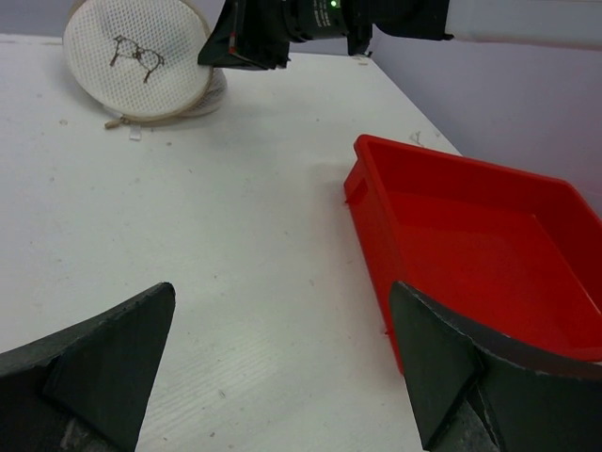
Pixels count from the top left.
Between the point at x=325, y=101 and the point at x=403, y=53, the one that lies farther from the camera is the point at x=403, y=53.
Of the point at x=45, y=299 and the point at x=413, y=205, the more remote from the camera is the point at x=413, y=205.
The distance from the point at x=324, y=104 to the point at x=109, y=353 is 23 inches.
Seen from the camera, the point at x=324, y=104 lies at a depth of 24 inches.
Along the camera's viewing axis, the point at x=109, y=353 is 4 inches out.
